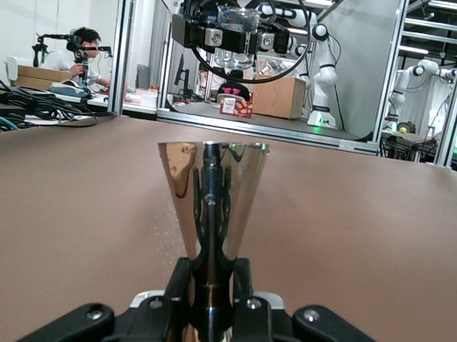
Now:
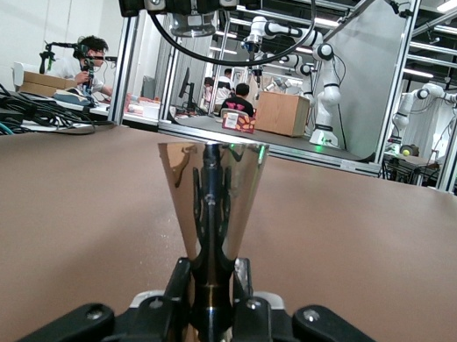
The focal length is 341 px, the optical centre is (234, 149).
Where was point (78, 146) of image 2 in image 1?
[83, 138]
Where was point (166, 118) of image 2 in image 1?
[164, 106]
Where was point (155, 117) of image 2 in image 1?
[153, 106]
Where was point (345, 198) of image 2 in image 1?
[346, 177]
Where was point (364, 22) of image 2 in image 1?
[358, 0]
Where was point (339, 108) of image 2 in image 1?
[335, 88]
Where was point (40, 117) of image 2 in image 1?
[41, 110]
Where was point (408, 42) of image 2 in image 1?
[403, 19]
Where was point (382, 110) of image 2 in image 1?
[379, 88]
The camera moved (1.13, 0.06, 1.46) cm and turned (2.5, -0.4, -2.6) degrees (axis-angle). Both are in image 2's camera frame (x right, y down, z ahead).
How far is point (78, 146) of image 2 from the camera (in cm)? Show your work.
Same point in image 1: (83, 138)
Lens distortion: small
Without the rotation = (83, 138) rotated by (-2.5, 0.4, 2.6) degrees = (86, 146)
Disparity in x = 86 − 78 = 8 px, too small to triangulate
Depth by eye ≈ 72.2 cm
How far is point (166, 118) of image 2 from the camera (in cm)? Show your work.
Same point in image 1: (164, 106)
Lens distortion: small
Without the rotation = (164, 106) rotated by (-2.5, 0.4, 2.6) degrees = (168, 118)
Disparity in x = 168 − 166 = 2 px, too small to triangulate
Depth by eye ≈ 186.8 cm
